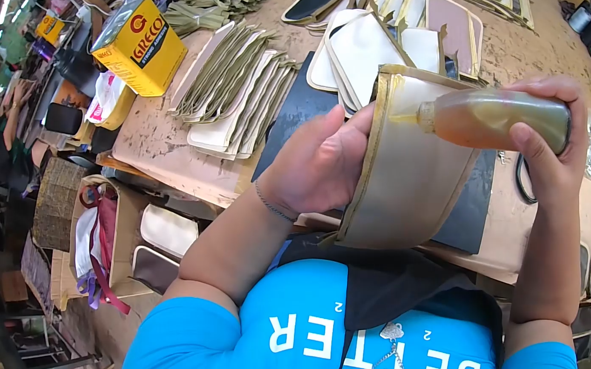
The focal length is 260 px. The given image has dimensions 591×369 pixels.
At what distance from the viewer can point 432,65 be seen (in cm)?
40.1

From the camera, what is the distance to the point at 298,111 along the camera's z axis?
0.464m

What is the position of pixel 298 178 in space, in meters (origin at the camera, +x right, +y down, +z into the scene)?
(0.003, -0.005, 0.224)

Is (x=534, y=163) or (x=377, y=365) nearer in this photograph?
(x=534, y=163)

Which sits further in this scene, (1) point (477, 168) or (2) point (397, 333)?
(1) point (477, 168)

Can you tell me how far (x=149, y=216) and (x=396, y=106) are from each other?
29.44 inches

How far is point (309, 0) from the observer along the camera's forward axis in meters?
0.535

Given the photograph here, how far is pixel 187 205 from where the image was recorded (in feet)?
4.405

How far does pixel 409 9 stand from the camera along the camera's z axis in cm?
45.8

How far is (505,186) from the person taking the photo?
1.216 ft

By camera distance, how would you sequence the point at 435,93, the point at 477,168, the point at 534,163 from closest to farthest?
the point at 534,163, the point at 435,93, the point at 477,168

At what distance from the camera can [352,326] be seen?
0.202m

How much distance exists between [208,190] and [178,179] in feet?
0.311

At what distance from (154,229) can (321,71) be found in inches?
24.66

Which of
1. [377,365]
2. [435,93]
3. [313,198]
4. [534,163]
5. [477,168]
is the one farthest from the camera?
[477,168]

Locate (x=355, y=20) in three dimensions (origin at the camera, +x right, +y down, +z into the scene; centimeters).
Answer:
(10.2, -32.6, 43.3)

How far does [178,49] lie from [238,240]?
571 millimetres

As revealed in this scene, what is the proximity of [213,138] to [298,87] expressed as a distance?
0.604ft

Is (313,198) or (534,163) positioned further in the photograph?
(313,198)

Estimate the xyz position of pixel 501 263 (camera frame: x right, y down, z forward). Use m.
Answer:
(0.355, 0.136, 0.336)

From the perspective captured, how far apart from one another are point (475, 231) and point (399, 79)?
303 mm

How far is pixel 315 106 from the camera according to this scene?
18.07 inches

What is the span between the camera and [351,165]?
0.240m
